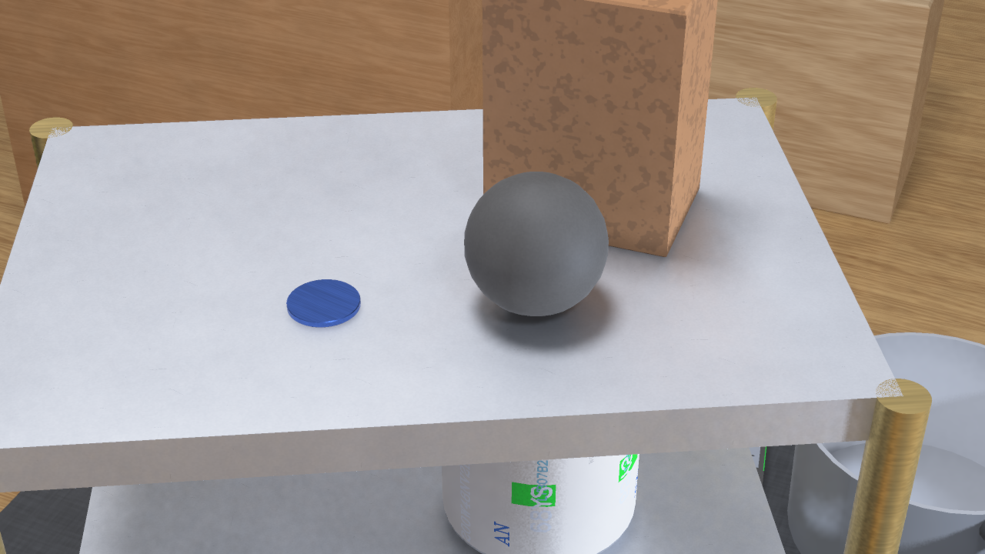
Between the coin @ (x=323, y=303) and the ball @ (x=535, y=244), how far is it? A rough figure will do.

7 centimetres

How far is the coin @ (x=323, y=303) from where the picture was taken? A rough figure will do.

44 centimetres

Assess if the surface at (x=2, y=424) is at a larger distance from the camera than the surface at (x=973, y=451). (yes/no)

no

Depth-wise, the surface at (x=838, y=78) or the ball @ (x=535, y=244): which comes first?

the ball @ (x=535, y=244)

